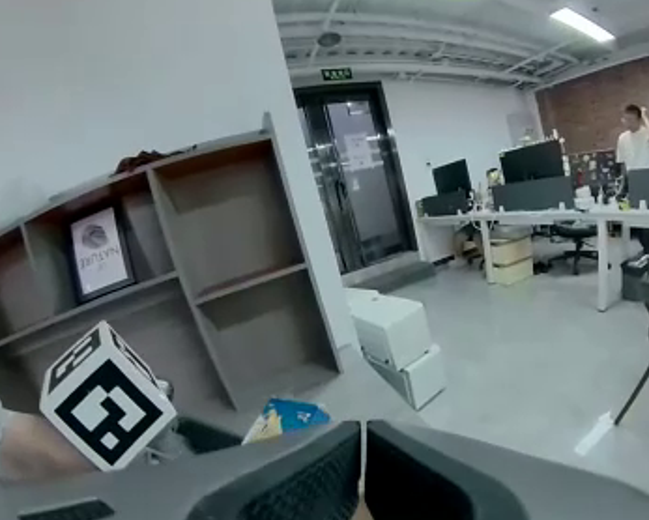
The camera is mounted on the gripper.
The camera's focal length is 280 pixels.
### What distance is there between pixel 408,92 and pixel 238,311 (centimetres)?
~406.2 centimeters

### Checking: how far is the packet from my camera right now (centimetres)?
~27.4 centimeters

